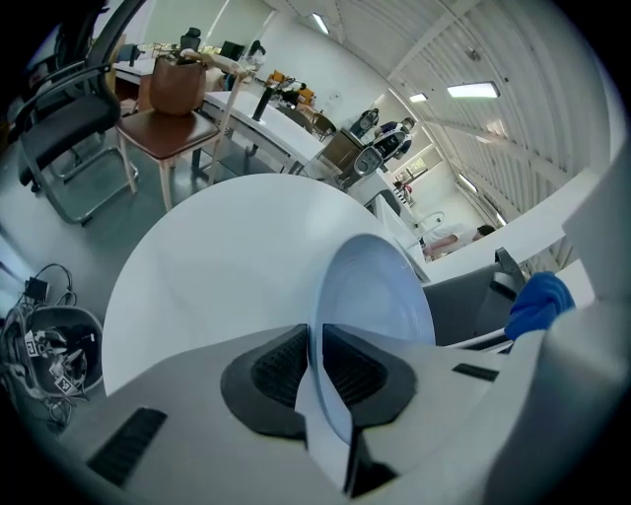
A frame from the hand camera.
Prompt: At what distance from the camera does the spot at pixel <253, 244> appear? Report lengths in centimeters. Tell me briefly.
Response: Looking through the camera, the spot at pixel <253, 244> is about 13.2 cm away.

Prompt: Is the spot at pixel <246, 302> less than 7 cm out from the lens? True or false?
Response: False.

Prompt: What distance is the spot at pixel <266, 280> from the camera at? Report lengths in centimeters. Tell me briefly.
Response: The camera is separated from the spot at pixel <266, 280> by 12.7 cm.

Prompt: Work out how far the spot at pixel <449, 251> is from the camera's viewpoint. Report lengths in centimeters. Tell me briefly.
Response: The distance between the lens and the spot at pixel <449, 251> is 131.8 cm.

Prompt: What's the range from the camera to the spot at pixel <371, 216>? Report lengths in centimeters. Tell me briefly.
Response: Seen from the camera, the spot at pixel <371, 216> lies at a depth of 31.2 cm.

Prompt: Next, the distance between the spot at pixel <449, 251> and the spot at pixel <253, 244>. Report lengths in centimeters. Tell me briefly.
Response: Between the spot at pixel <449, 251> and the spot at pixel <253, 244>, the distance is 193.6 cm.

